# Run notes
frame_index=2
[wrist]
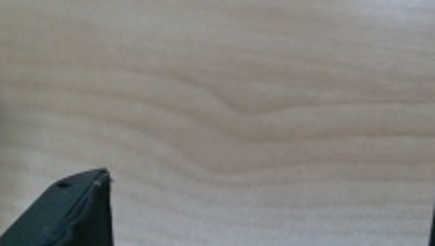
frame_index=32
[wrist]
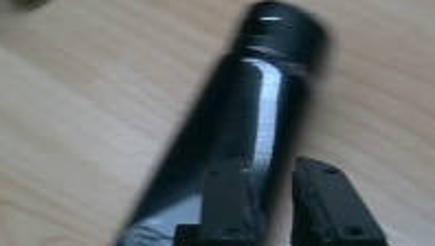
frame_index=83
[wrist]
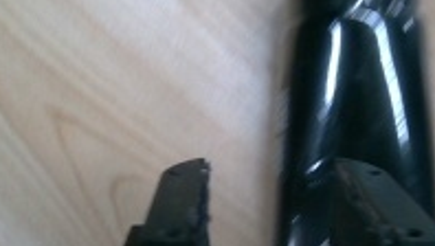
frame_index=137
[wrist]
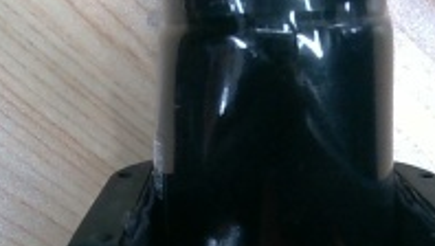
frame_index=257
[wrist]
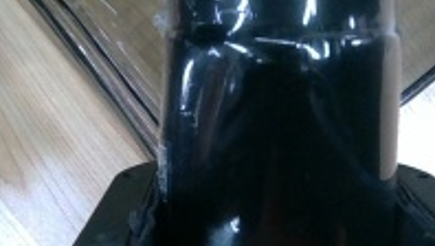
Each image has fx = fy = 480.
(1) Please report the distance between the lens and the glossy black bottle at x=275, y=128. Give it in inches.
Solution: 3
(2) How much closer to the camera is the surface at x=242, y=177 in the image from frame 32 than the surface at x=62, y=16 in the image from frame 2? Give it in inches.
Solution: 5
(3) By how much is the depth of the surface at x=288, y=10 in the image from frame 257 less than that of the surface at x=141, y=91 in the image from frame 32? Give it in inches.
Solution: 5
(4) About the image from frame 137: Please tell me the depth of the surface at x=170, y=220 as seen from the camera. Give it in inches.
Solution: 3
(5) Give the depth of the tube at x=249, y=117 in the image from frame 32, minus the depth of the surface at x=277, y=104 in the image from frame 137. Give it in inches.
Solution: 3
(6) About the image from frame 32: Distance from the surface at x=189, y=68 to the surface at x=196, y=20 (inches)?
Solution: 1
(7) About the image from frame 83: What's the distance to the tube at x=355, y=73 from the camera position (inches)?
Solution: 5
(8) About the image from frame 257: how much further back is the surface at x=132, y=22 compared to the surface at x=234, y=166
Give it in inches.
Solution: 6
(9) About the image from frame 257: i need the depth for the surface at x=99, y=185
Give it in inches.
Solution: 9
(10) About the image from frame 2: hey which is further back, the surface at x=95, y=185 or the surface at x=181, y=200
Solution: surface at x=181, y=200
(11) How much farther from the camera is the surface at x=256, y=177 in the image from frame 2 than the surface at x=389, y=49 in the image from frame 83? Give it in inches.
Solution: 1
